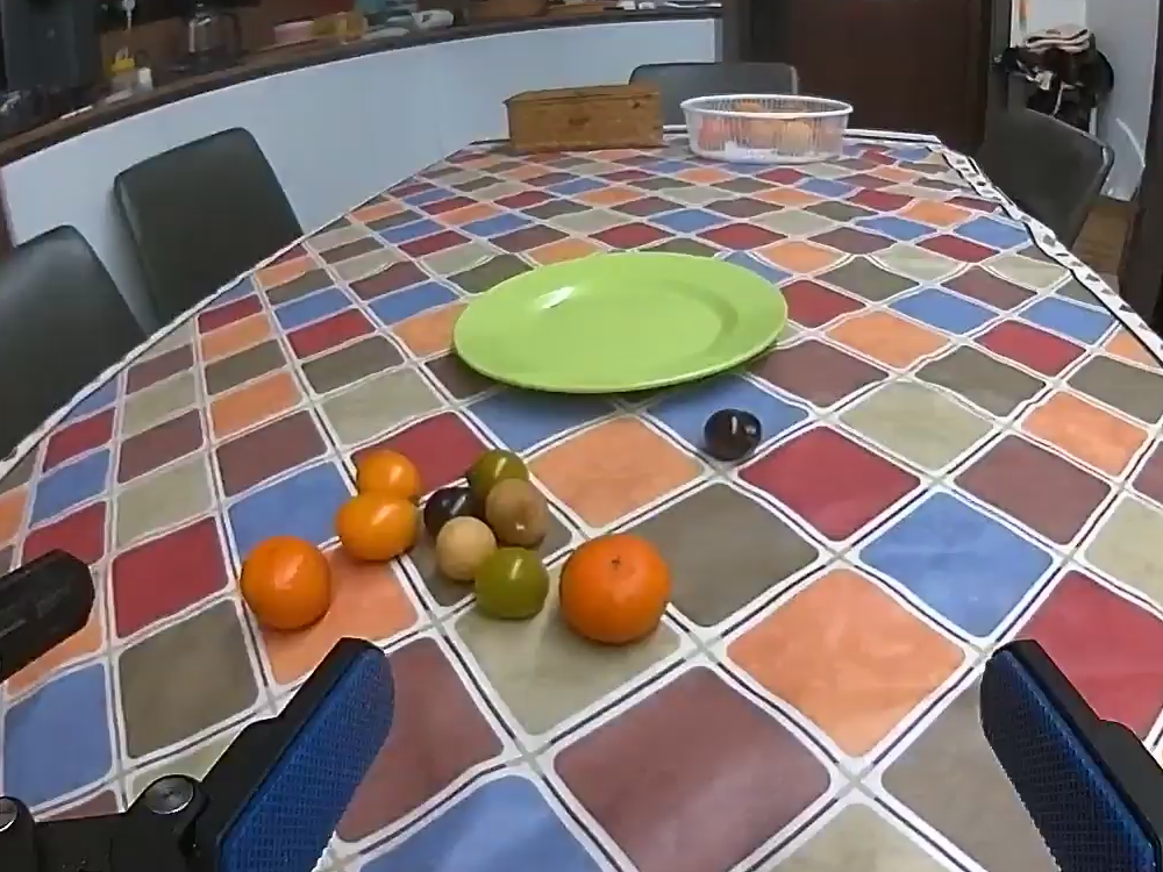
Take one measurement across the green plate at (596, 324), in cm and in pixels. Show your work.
Real span ~ 21.9 cm
Opposite edges: (454, 331), (785, 313)
Span in the image = sqrt((785 - 454)**2 + (331 - 313)**2) = 331 px
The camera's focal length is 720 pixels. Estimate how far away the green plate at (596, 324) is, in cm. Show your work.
Distance from the camera = focal length * real span / span in the image = 720 * 21.9 / 331 = 47.6 cm
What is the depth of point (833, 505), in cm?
32.6
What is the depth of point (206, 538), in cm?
30.8
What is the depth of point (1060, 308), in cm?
52.3
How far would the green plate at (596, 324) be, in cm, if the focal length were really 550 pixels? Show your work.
Distance from the camera = focal length * real span / span in the image = 550 * 21.9 / 331 = 36.4 cm
